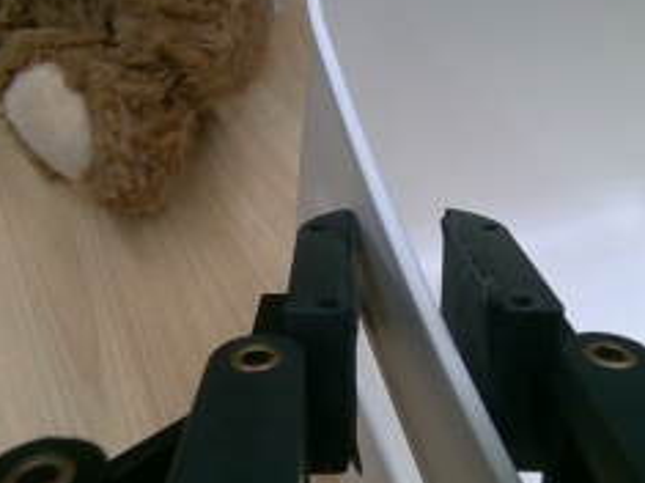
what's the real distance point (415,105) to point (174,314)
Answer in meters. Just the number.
0.121
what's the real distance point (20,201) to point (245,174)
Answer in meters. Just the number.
0.094
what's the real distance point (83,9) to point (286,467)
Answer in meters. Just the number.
0.249
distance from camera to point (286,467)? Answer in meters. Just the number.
0.054
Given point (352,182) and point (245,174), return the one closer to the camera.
point (352,182)
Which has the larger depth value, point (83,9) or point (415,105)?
point (83,9)
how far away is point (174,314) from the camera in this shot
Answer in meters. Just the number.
0.236
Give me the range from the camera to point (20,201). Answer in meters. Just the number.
0.252
